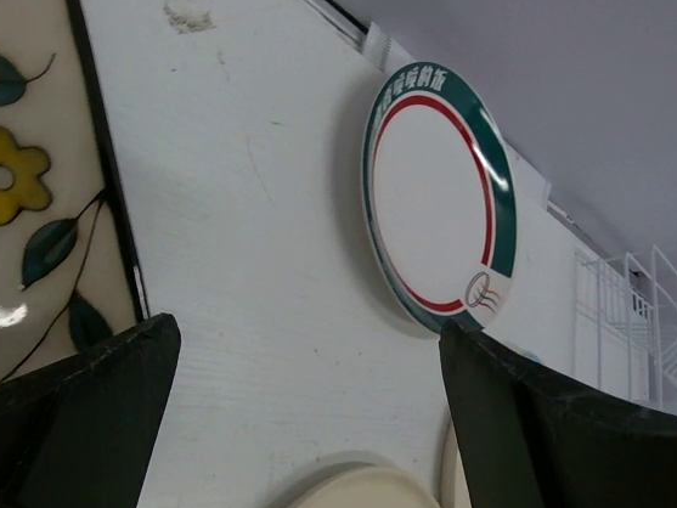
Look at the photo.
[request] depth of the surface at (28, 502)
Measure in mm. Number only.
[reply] 73
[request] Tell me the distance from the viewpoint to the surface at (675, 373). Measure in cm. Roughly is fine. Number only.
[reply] 77
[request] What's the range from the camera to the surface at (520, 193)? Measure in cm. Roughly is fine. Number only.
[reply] 49
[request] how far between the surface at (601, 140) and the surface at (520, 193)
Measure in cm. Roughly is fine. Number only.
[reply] 9
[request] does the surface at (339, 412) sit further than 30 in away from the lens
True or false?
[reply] false
